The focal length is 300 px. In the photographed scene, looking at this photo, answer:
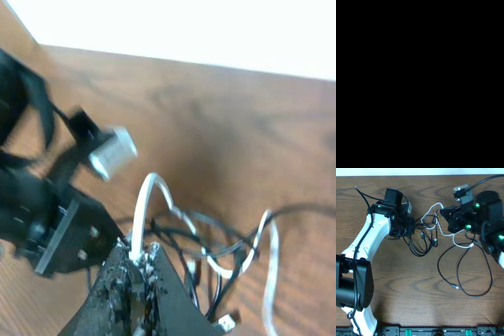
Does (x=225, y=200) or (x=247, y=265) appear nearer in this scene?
(x=247, y=265)

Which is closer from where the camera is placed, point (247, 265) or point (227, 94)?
point (247, 265)

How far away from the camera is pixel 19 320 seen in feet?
1.292

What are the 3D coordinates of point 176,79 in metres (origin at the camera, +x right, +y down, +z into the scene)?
(0.014, -0.160, 0.555)

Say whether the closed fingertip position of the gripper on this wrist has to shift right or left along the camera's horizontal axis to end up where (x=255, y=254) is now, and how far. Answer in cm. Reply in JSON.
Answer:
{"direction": "right", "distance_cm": 10.8}

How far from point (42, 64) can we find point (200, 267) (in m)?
0.664

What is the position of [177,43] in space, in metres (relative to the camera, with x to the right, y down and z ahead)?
(0.016, -0.228, 0.559)

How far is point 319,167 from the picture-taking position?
38.9 centimetres

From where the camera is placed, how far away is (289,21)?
419mm

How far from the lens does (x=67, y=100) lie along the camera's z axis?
24.92 inches

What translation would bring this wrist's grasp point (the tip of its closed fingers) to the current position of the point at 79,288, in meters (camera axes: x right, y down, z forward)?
(-0.107, 0.128, 0.300)

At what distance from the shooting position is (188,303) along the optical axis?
66mm

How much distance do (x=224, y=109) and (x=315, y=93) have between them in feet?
0.408

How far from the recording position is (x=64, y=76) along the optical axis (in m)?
0.685

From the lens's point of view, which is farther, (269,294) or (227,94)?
(227,94)

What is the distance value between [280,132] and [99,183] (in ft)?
0.906

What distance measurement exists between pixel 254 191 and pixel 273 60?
22.0cm

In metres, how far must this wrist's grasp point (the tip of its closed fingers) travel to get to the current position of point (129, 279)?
0.023

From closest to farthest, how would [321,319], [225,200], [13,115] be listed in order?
[13,115] < [321,319] < [225,200]

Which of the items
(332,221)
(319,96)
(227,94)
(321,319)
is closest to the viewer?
(321,319)

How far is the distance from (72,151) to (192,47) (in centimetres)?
38.4

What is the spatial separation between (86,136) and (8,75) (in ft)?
0.308

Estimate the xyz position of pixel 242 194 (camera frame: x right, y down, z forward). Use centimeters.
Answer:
(9.2, 3.4, 39.9)

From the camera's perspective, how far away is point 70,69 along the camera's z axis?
0.694 meters

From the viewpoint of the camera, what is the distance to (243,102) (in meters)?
0.479

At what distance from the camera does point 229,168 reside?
1.392ft

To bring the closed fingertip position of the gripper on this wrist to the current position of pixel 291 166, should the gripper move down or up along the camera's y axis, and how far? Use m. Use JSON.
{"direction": "up", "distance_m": 0.036}
